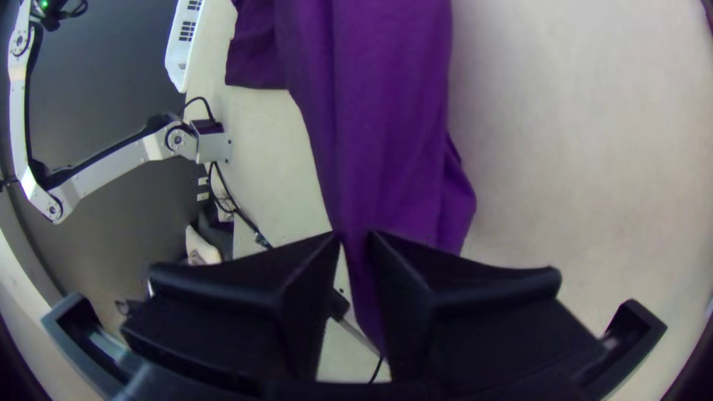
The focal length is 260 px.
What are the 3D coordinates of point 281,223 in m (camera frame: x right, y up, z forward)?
(-0.108, -0.077, 0.352)

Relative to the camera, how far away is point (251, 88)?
33.7 cm

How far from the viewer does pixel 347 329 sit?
1.019 feet

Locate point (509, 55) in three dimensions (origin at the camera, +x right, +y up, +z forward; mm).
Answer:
(116, 88, 155)

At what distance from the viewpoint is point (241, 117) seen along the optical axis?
374 millimetres

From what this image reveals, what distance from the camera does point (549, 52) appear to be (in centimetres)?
13.5

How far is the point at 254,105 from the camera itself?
0.347 metres

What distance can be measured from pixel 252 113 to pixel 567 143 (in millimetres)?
381

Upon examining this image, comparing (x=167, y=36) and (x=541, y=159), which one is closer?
(x=541, y=159)

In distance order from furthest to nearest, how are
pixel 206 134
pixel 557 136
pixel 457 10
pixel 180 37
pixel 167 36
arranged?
pixel 167 36 > pixel 180 37 > pixel 206 134 > pixel 457 10 > pixel 557 136

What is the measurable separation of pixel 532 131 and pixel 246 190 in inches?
15.76

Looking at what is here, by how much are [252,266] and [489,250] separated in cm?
19.7

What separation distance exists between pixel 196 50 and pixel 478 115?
62.6 centimetres

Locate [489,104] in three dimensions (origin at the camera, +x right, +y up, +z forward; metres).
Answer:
(0.101, 0.051, 0.173)

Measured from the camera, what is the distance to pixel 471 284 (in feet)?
0.135

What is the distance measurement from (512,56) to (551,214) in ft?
0.412

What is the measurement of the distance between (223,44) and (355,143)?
1.452 feet

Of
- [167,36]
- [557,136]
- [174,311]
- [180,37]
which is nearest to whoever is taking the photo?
[174,311]

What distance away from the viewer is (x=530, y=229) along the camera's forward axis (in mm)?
166

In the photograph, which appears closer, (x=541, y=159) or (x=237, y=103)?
(x=541, y=159)

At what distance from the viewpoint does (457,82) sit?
18.4 centimetres

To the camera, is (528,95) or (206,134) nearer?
(528,95)

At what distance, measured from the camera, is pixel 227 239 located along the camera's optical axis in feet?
1.624
